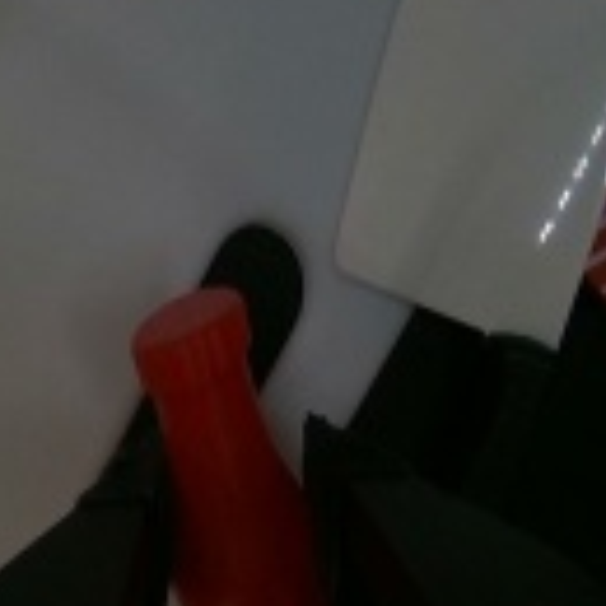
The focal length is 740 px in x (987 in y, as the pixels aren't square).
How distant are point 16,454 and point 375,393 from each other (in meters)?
0.08

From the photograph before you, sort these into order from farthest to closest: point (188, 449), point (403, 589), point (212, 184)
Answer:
point (212, 184), point (188, 449), point (403, 589)

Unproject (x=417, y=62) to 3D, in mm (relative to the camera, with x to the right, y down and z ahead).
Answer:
(22, -35, 149)

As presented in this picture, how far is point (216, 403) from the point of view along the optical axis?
0.12 metres

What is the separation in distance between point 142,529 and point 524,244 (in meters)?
0.09

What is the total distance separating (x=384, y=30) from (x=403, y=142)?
0.054 ft

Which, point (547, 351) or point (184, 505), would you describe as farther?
point (547, 351)

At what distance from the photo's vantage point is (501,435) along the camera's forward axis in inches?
6.03

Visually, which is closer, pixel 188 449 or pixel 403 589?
pixel 403 589

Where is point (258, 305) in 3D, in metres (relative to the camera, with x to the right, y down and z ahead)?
(-0.009, 0.000, 0.152)

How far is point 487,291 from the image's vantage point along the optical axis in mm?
157

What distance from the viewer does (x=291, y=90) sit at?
149 millimetres

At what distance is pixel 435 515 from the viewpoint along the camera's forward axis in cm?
10.3

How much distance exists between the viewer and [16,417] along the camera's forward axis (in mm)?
152

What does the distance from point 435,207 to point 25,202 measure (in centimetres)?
8.3

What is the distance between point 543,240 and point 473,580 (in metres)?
0.08

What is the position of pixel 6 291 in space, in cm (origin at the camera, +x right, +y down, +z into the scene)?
(-6.2, -0.2, 14.8)

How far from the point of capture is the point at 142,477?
0.12 metres

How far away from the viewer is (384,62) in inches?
5.89

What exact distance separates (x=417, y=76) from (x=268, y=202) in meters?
0.03

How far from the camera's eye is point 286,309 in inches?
6.01

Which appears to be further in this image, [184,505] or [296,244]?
[296,244]

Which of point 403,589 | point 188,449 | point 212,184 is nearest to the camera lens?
point 403,589
